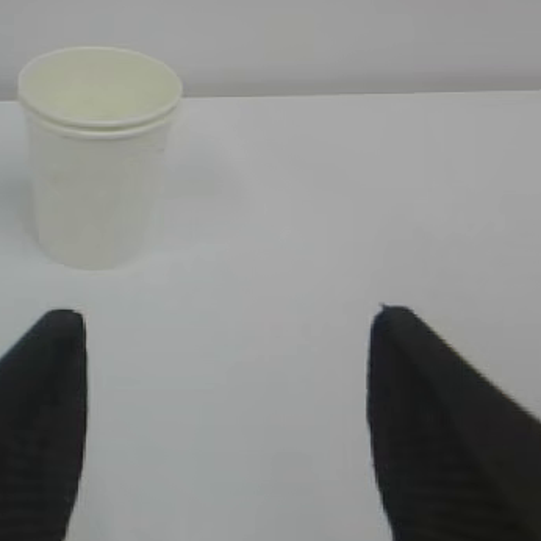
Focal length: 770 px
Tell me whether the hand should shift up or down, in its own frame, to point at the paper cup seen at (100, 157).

down

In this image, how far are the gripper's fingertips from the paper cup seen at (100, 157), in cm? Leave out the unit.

20.5

